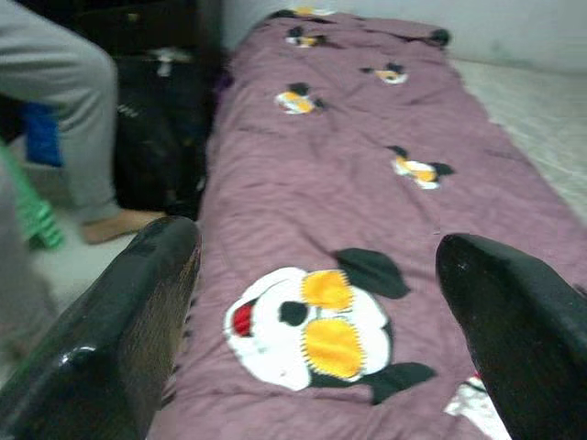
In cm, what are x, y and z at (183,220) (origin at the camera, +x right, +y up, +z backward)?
(-2.8, 0.0, -9.5)

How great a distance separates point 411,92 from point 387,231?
0.571 m

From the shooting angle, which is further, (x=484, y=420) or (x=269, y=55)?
(x=269, y=55)

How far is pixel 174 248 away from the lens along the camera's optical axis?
0.267 feet

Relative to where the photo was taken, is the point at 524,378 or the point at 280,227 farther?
the point at 280,227

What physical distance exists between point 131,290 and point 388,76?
1106mm

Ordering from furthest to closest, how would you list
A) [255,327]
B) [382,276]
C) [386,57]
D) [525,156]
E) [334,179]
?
[386,57] → [525,156] → [334,179] → [382,276] → [255,327]

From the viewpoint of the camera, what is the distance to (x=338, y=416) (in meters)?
0.342

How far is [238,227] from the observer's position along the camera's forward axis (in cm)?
55.2

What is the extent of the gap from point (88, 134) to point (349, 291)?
697mm

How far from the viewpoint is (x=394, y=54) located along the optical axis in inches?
46.15

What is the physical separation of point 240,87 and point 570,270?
2.620ft

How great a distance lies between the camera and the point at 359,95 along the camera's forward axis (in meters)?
0.939

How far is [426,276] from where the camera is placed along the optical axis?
51.3 centimetres

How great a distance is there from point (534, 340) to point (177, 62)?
1155 millimetres

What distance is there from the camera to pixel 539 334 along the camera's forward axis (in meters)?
0.062

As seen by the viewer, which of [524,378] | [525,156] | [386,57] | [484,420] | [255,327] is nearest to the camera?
[524,378]

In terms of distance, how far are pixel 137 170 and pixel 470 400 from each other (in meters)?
0.952

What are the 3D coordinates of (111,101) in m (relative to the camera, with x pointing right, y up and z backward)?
(-0.408, 0.264, -0.839)

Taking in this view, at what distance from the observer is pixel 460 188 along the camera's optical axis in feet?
2.263

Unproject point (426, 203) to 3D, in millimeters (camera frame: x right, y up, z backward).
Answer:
(227, 26, -638)

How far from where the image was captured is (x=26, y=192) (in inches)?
34.41

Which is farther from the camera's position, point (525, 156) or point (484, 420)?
point (525, 156)
